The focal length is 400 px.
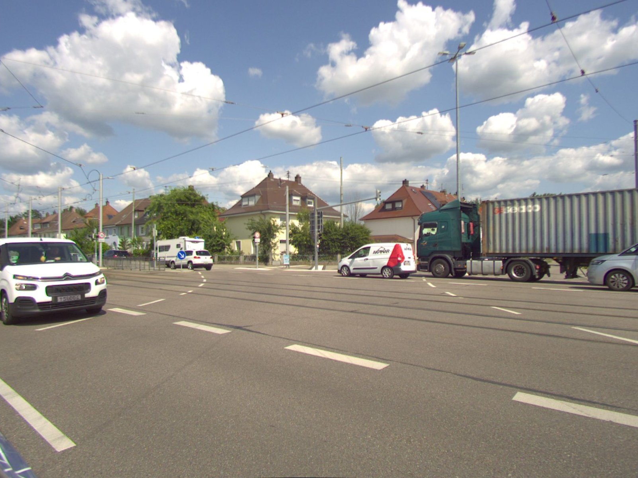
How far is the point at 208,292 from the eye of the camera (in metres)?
14.2

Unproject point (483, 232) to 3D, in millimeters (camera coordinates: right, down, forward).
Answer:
(8420, -354, 20647)

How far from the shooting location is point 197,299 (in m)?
11.9

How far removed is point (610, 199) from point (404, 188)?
43.5 m

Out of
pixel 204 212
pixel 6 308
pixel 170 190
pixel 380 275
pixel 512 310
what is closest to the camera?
pixel 6 308

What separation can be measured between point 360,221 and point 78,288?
4260 centimetres

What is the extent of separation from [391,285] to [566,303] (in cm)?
664

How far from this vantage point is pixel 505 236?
60.5 feet

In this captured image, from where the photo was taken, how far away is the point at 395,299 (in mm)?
12120

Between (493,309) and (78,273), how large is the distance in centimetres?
965

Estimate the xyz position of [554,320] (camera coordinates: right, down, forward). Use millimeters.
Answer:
(4801, 1604, 8268)

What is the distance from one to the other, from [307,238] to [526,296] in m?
31.9

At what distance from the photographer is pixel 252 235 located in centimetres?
4405

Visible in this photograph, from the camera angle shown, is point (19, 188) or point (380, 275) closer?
point (380, 275)

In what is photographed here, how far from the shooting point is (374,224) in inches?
2309

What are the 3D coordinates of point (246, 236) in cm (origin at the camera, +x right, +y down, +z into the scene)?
(-908, -25, 4952)

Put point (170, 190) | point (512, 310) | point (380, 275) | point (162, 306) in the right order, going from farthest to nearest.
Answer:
point (170, 190)
point (380, 275)
point (162, 306)
point (512, 310)

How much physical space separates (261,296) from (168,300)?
2896 mm

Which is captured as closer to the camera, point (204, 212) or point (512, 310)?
point (512, 310)

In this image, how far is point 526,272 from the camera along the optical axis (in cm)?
1786

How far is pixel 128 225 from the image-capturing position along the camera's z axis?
66156 mm

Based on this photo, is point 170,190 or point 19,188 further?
point 170,190

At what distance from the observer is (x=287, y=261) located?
3836 centimetres
